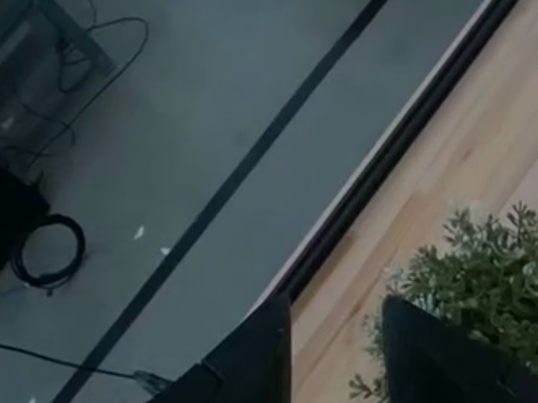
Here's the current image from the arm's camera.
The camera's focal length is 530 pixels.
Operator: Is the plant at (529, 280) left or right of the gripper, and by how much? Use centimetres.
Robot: Roughly 11.5 cm to the right.
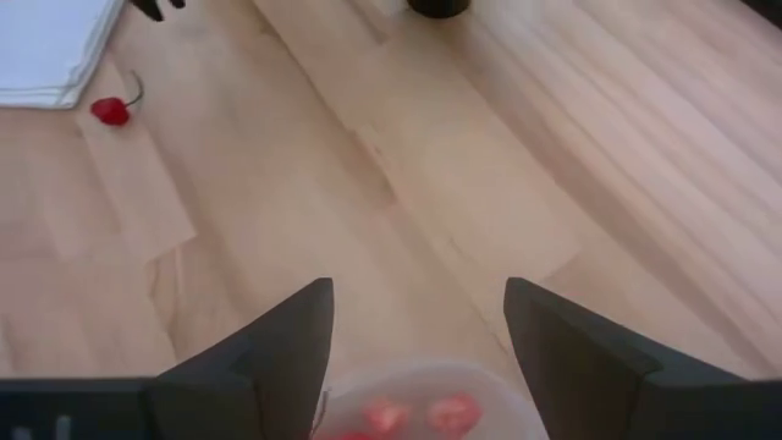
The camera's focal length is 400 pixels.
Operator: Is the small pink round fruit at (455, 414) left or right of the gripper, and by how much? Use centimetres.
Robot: Roughly 3.1 cm to the right.
